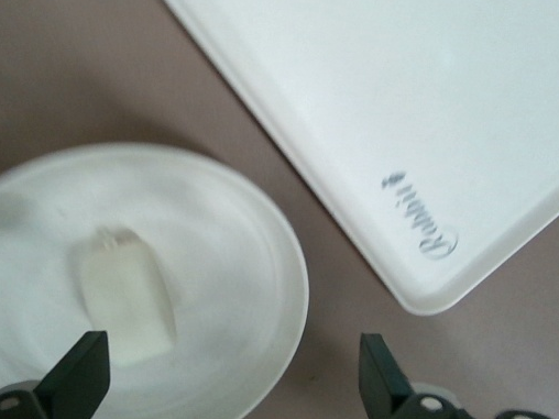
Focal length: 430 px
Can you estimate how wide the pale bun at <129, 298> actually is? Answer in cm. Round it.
4 centimeters
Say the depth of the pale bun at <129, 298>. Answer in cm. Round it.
24 centimeters
